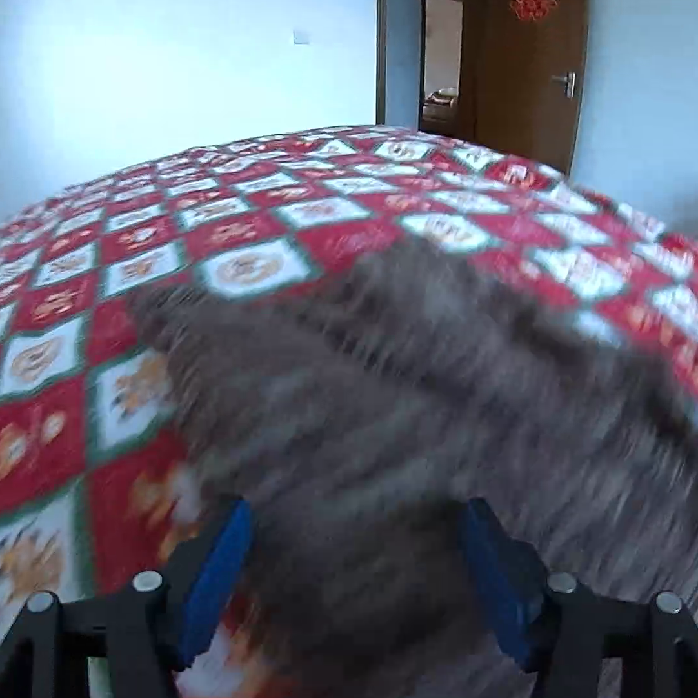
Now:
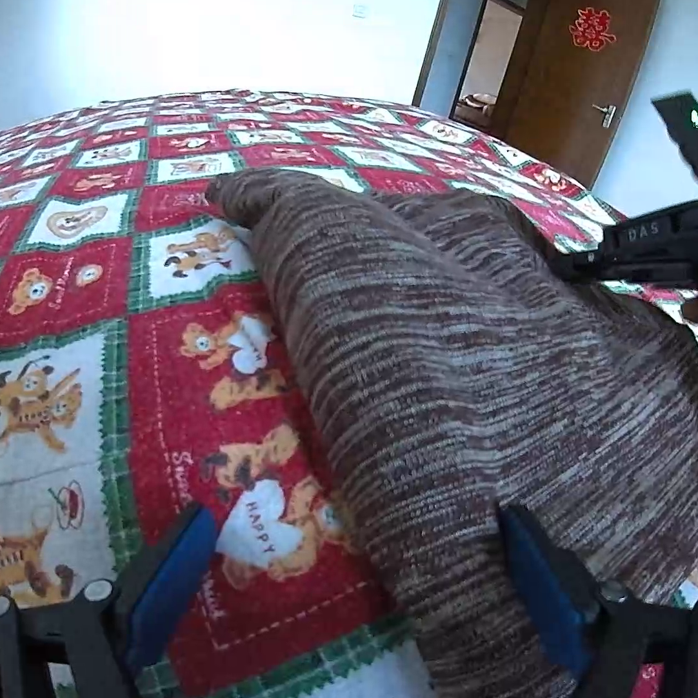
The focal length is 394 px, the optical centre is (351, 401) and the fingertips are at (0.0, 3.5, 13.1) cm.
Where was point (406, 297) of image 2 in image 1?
[285, 453]
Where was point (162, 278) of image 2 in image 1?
[112, 422]
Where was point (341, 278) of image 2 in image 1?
[219, 457]
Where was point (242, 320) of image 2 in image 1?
[176, 468]
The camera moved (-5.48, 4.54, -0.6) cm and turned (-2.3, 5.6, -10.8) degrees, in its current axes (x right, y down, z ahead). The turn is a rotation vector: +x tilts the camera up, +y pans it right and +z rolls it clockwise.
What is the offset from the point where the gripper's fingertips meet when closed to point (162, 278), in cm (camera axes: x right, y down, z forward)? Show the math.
Match in image 1: (112, 422)
Lens distortion: too large to triangulate
Depth by eye ~ 19.5 cm
Right of the camera ~ -10.6 cm
Down from the camera ~ -6.9 cm
From the fingertips = (right, down, depth) - fingertips = (-10.6, -6.9, 19.5) - (0.0, 3.5, 13.1) = (-10.6, -10.4, 6.4) cm
Between the fingers? no
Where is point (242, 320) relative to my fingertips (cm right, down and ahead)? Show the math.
Match in image 1: (176, 468)
Lens distortion: too large to triangulate
Depth by eye ~ 18.1 cm
Right of the camera ~ -5.3 cm
Down from the camera ~ -3.9 cm
From the fingertips = (right, down, depth) - fingertips = (-5.3, -3.9, 18.1) - (0.0, 3.5, 13.1) = (-5.3, -7.4, 5.0) cm
Between the fingers? no
